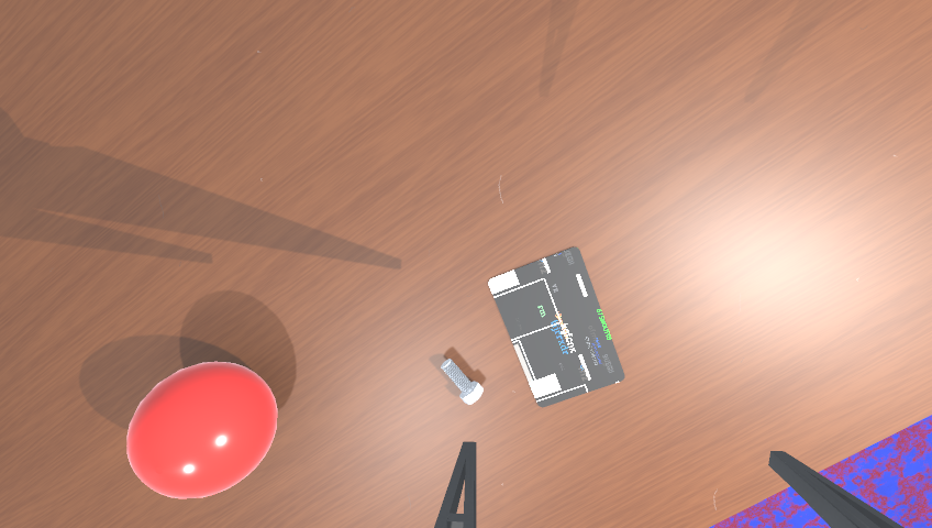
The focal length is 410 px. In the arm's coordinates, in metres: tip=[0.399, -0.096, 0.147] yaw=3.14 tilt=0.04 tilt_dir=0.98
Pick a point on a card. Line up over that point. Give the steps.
Card: pixel (557, 327)
Where the gripper would land: (550, 306)
Error right in the picture: about 0.005 m
Error up in the picture: about -0.012 m
Picture right, in the arm's axes = (cos(yaw), sin(yaw)) = (cos(3.14), sin(3.14)) = (-1.000, 0.002)
Picture up, in the arm's axes = (-sin(yaw), cos(yaw)) = (-0.002, -1.000)
Move = error right * picture right + error up * picture up = 0.005 * (-1.000, 0.002) + (-0.012) * (-0.002, -1.000) = (-0.005, 0.012) m
New position = tip + move = (0.399, -0.096) + (-0.005, 0.012) = (0.394, -0.084) m
Distance to move = sqrt((-0.005)^2 + 0.012^2) = 0.013 m
Already lined up (within 0.02 m)? 0.013 < 0.02, so yes
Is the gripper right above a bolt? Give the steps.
Bolt: pixel (463, 383)
Where the gripper would land: (550, 306)
Error right in the picture: about -0.049 m
Error up in the picture: about -0.045 m
Picture right, in the arm's axes = (cos(yaw), sin(yaw)) = (cos(3.14), sin(3.14)) = (-1.000, 0.002)
Picture up, in the arm's axes = (-sin(yaw), cos(yaw)) = (-0.002, -1.000)
Move = error right * picture right + error up * picture up = -0.049 * (-1.000, 0.002) + (-0.045) * (-0.002, -1.000) = (0.049, 0.045) m
New position = tip + move = (0.399, -0.096) + (0.049, 0.045) = (0.448, -0.051) m
Distance to move = sqrt(0.049^2 + 0.045^2) = 0.067 m
Lined up (within 0.02 m)? 0.067 >= 0.02, so no
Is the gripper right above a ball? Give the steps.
Ball: pixel (201, 430)
Where the gripper would land: (550, 306)
Error right in the picture: about -0.170 m
Error up in the picture: about -0.046 m
Picture right, in the arm's axes = (cos(yaw), sin(yaw)) = (cos(3.14), sin(3.14)) = (-1.000, 0.002)
Picture up, in the arm's axes = (-sin(yaw), cos(yaw)) = (-0.002, -1.000)
Move = error right * picture right + error up * picture up = -0.170 * (-1.000, 0.002) + (-0.046) * (-0.002, -1.000) = (0.170, 0.046) m
New position = tip + move = (0.399, -0.096) + (0.170, 0.046) = (0.569, -0.050) m
Distance to move = sqrt(0.170^2 + 0.046^2) = 0.176 m
Lined up (within 0.02 m)? 0.176 >= 0.02, so no
